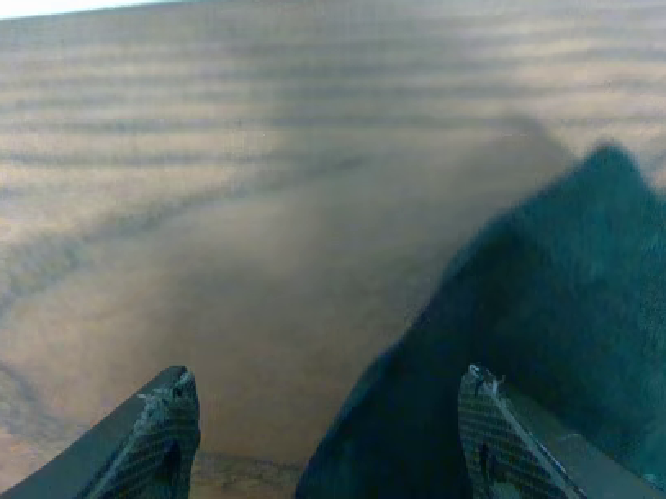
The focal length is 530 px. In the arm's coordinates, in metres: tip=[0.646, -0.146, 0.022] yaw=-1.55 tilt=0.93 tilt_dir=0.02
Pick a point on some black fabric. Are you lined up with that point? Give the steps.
Black fabric: at (614, 293)
Spot straight below the gripper: (325, 407)
Error right in the picture ≈ 0.066 m
Error up in the picture ≈ 0.024 m
Picture right, in the arm's axes = (cos(yaw), sin(yaw)) = (cos(-1.55), sin(-1.55)) = (0.021, -1.000)
Picture up, in the arm's axes = (-sin(yaw), cos(yaw)) = (1.000, 0.021)
Move = error right * picture right + error up * picture up = 0.066 * (0.021, -1.000) + 0.024 * (1.000, 0.021) = (0.025, -0.065) m
New position = tip + move = (0.646, -0.146) + (0.025, -0.065) = (0.671, -0.211) m
Distance to move = sqrt(0.025^2 + (-0.065)^2) = 0.070 m
Lined up (within 0.02 m)? 0.070 >= 0.02, so no
